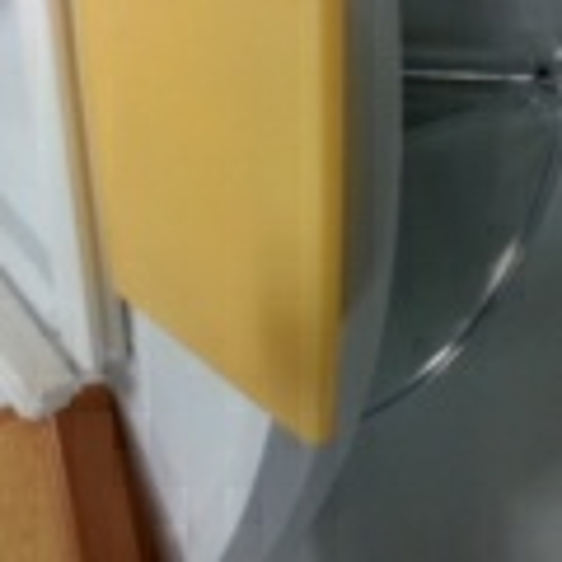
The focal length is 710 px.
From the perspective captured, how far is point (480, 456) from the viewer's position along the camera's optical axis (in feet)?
0.642

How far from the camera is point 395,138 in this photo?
0.092 meters

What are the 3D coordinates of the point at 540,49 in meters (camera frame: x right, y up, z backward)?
(0.049, 0.053, -0.150)

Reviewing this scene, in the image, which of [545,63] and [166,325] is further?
[545,63]

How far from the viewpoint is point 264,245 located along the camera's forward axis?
84 millimetres

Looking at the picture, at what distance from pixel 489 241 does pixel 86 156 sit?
9.6 centimetres

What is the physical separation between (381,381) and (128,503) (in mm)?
80

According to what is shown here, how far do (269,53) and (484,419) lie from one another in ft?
0.461

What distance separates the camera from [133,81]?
10.3 centimetres

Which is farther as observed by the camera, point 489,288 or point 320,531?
point 320,531

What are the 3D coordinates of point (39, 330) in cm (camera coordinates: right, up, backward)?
(-5.1, -0.5, -13.9)

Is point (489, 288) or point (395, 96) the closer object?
point (395, 96)

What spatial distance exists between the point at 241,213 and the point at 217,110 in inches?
0.49

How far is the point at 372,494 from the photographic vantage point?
23.3cm

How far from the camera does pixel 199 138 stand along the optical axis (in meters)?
0.091

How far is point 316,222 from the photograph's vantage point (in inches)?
2.93

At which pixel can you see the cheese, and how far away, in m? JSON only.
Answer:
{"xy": [222, 199], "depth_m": 0.090}

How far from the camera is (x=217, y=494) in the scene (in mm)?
129
